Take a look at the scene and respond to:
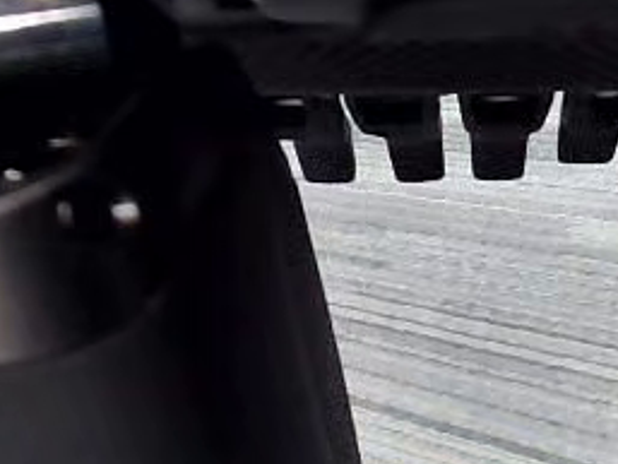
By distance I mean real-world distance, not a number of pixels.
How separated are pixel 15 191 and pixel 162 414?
17 mm

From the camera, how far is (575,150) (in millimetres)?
129

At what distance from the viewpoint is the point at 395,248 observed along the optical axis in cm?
68.1

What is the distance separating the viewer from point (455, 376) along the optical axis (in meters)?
0.622

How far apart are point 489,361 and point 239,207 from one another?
22.91 inches

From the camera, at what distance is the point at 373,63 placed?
6.6 centimetres

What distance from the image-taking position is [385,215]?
2.275 feet

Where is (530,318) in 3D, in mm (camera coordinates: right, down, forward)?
(187, 74, 591)

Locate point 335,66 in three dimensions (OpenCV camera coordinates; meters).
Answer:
(0.003, -0.015, 0.067)

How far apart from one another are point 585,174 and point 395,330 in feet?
0.726

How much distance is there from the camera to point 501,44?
0.063 m

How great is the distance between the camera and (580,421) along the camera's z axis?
0.551 metres

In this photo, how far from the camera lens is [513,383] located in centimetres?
58.8

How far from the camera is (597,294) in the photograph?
1.840ft

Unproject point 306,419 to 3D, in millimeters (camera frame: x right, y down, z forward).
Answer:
(0, 16, 61)

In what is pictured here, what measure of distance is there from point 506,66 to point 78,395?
46 mm
